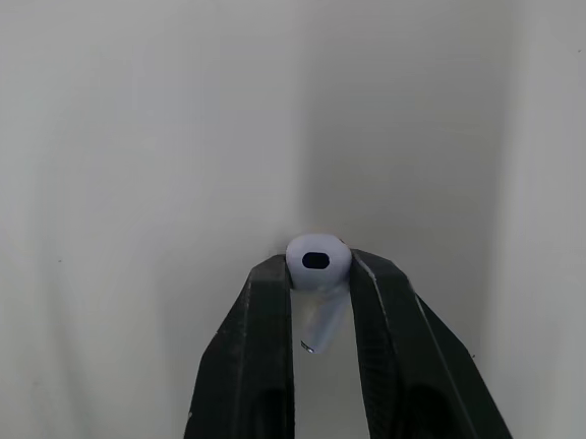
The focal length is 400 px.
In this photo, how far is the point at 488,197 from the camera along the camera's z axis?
0.100 m

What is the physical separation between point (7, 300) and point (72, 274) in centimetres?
2.0

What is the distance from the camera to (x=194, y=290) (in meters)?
0.105

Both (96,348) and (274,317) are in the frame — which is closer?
(274,317)

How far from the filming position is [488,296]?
4.18 inches

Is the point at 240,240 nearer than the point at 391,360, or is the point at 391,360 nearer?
the point at 391,360

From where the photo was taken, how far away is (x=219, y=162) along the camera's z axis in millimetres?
98

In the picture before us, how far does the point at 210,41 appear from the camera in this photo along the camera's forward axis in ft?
0.298

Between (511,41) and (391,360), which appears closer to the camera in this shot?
(391,360)

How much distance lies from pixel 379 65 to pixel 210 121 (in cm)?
4.2

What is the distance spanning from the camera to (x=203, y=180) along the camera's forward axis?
0.099 m

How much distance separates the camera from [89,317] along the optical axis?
109mm

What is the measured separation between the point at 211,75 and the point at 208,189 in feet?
0.089

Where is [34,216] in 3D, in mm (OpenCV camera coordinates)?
(-68, -1, 101)

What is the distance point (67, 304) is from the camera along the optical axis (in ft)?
0.353

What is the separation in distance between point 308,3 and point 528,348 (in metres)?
0.107

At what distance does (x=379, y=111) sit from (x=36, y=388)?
124 mm

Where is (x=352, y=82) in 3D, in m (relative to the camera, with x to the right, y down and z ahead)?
(0.014, -0.032, 0.093)

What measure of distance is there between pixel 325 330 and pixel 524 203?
0.060m

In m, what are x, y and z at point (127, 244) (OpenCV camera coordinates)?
(-0.043, 0.006, 0.103)

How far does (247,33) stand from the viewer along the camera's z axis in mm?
91
